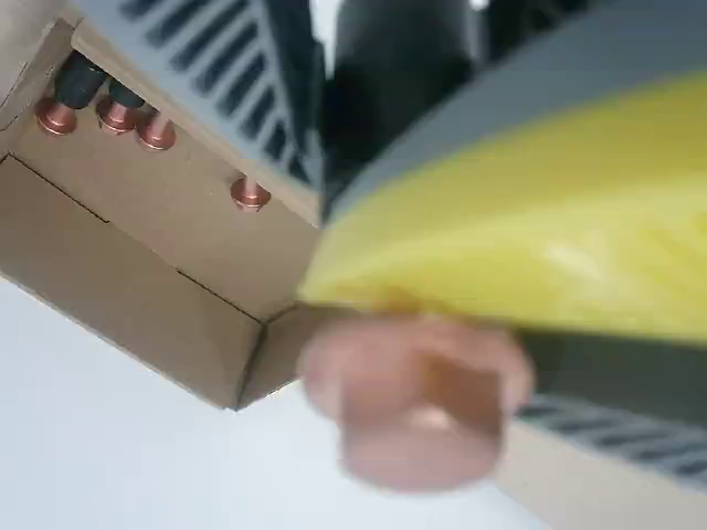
Query: Find the depth of the black cylindrical sleeve at (397, 65). (Unit: inches) Leave out the unit.
Result: 4.2
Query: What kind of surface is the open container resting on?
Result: A plain white surface
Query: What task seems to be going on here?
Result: Picking or placing copper-coloured bolts
Query: What distance is there between the point at (415, 69) and the point at (414, 91)? (Unit: inches) Leave out the unit.
Result: 0.2
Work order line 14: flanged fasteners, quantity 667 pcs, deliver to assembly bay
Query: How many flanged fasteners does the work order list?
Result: 667 pcs
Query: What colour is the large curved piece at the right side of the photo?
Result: It is yellow with a grey part along its upper edge.
